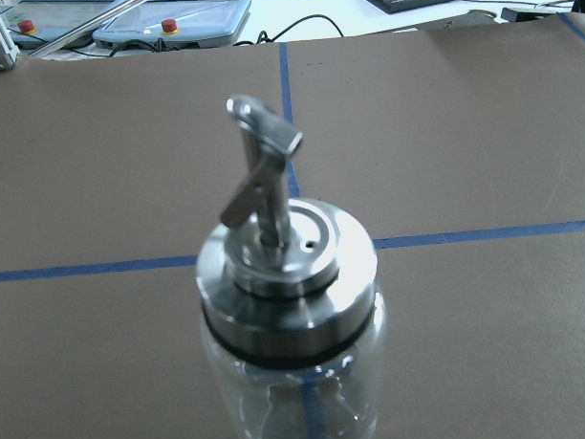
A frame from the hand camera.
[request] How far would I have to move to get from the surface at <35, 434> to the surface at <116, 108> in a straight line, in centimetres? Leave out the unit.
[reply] 37.8
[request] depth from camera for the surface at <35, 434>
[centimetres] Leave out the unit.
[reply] 25.6
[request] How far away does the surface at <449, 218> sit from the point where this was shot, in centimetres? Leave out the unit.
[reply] 36.3
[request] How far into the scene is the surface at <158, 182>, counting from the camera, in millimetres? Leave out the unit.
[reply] 420
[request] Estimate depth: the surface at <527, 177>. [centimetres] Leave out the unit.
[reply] 39.5
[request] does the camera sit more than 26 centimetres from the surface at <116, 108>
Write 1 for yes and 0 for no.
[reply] 1
